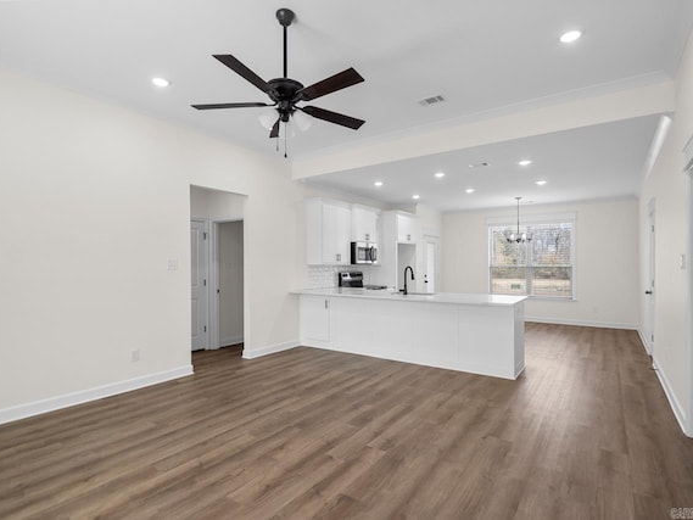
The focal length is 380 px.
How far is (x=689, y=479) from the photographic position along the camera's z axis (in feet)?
7.76

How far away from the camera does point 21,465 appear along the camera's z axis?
100 inches

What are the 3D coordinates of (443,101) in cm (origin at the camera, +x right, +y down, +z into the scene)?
(101, -164, 399)

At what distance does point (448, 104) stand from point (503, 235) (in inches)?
244

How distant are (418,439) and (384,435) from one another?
0.26 m

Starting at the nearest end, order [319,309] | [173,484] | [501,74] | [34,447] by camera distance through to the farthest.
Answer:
1. [173,484]
2. [34,447]
3. [501,74]
4. [319,309]

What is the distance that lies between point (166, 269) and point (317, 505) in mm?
3263

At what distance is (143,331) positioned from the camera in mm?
4209

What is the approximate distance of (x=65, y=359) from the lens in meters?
3.59

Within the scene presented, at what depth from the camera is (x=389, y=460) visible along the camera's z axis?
260cm

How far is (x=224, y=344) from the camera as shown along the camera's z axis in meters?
6.32

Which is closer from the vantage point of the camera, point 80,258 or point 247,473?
point 247,473

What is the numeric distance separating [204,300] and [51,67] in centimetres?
363

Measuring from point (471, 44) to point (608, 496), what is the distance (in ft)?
10.3

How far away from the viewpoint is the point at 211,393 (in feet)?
13.0

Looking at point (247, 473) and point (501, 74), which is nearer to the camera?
point (247, 473)

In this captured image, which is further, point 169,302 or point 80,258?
point 169,302

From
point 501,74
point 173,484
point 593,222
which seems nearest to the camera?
point 173,484

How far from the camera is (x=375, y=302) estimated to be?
5.53 metres

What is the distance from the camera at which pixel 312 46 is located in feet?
9.81

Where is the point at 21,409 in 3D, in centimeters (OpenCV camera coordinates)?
(-282, 130, 330)

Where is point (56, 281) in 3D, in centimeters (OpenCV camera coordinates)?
(-269, 20, 354)

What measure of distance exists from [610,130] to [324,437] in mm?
4026
